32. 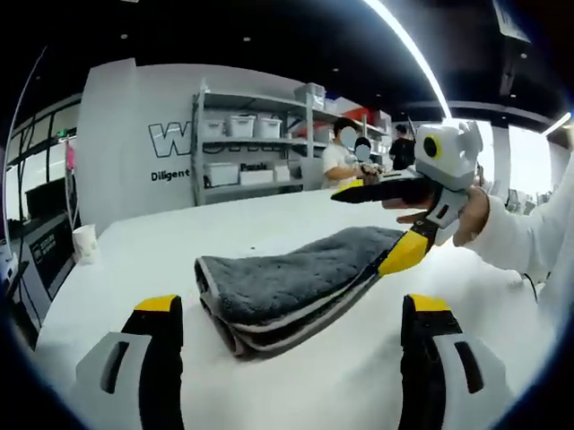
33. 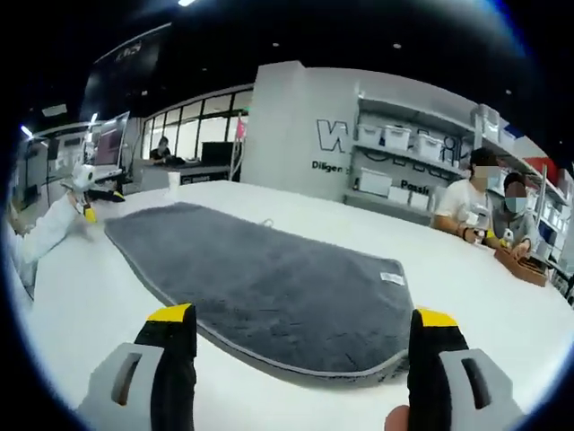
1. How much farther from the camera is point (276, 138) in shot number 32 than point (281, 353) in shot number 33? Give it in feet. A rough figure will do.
7 ft
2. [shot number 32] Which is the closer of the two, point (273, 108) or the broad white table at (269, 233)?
The broad white table at (269, 233)
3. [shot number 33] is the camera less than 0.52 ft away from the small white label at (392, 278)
No
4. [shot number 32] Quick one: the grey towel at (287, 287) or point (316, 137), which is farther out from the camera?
Point (316, 137)
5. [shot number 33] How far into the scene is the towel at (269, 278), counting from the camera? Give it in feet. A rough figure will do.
Around 1 ft
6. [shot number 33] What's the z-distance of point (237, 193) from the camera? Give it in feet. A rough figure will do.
Around 3 ft
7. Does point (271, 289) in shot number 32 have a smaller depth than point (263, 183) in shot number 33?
Yes
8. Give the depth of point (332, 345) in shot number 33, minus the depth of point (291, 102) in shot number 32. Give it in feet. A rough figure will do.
-7 ft
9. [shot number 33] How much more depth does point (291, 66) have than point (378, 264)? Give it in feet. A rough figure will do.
Around 6 ft
